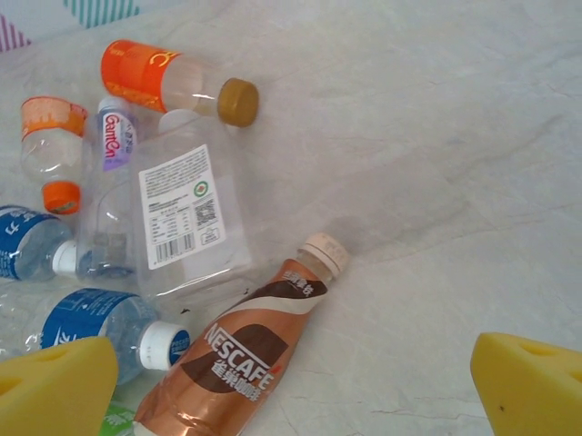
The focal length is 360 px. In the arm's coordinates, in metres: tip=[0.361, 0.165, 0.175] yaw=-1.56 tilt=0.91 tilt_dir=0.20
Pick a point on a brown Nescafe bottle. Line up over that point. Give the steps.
Brown Nescafe bottle: at (246, 355)
Spot straight below the gripper: (352, 370)
Offset right in the image ≈ -0.054 m
Offset up in the image ≈ 0.007 m
Image right, in the arm's axes = (cos(yaw), sin(yaw)) = (cos(-1.56), sin(-1.56)) = (0.011, -1.000)
Image up, in the arm's axes = (-sin(yaw), cos(yaw)) = (1.000, 0.011)
Move = offset right × image right + offset up × image up = -0.054 × (0.011, -1.000) + 0.007 × (1.000, 0.011) = (0.006, 0.054) m
Goal = tip + move = (0.361, 0.165) + (0.006, 0.054) = (0.367, 0.219) m
Distance to move = √(0.006² + 0.054²) = 0.054 m
Lined up already (within 0.02 m)? 0.054 ≥ 0.02, so no
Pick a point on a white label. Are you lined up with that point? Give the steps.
White label: at (183, 209)
Spot straight below the gripper: (352, 370)
Offset right in the image ≈ -0.108 m
Offset up in the image ≈ 0.107 m
Image right, in the arm's axes = (cos(yaw), sin(yaw)) = (cos(-1.56), sin(-1.56)) = (0.011, -1.000)
Image up, in the arm's axes = (-sin(yaw), cos(yaw)) = (1.000, 0.011)
Move = offset right × image right + offset up × image up = -0.108 × (0.011, -1.000) + 0.107 × (1.000, 0.011) = (0.106, 0.109) m
Goal = tip + move = (0.361, 0.165) + (0.106, 0.109) = (0.467, 0.274) m
Distance to move = √(0.106² + 0.109²) = 0.152 m
Lined up (within 0.02 m)? 0.152 ≥ 0.02, so no
